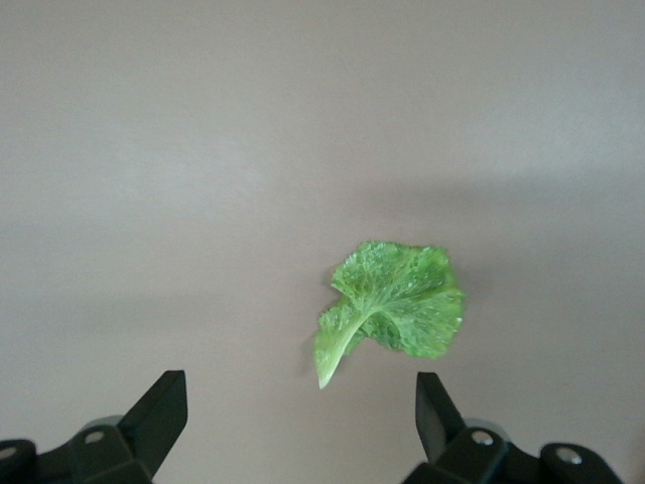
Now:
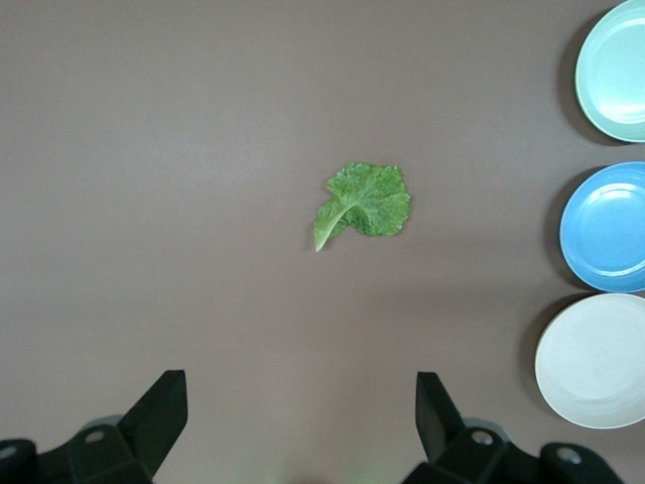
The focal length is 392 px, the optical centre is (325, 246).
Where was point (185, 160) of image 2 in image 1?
[107, 249]
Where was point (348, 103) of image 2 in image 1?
[359, 149]
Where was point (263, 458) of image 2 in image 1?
out of view
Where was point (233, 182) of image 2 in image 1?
[184, 278]
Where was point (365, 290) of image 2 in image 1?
[396, 430]
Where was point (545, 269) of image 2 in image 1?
out of view
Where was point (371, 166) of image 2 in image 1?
[400, 248]
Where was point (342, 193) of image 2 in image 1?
[356, 292]
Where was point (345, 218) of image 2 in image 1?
[362, 329]
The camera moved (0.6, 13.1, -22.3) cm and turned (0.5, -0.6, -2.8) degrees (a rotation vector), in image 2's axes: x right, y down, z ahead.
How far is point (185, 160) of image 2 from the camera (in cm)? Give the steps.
In image 1: (107, 249)
Lens distortion: small
Without the rotation = (107, 249) rotated by (-0.5, 0.6, 2.8) degrees = (112, 242)
Shift in y = 242 − 160 = 82 px
Pixels from centre = 242 − 246 = -4 px
Depth = (focal length × move down − pixels from centre × move ahead) / shift = (392 × 13.1 − (-4) × (-22.3)) / 82 = (5135.2 − 89.2) / 82 = 5046 / 82 = 61.5 cm
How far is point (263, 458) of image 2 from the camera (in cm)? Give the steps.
In image 1: out of view, so can't triangulate
Estimated depth ≈ 68.4 cm
